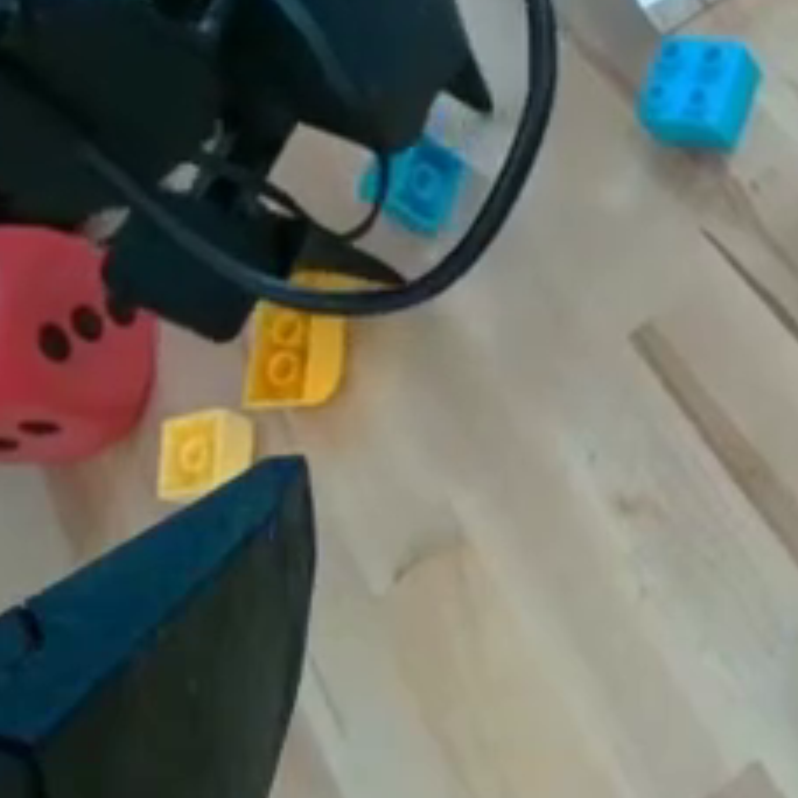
Query: From what you can see, is the small light-teal four-stud block located at (701, 82) too wide to fit between fingers opened to 7 cm?
Result: No
Query: Camera stays still; the small light-teal four-stud block located at (701, 82) moves. Right or left to be horizontally centred?
Result: Left
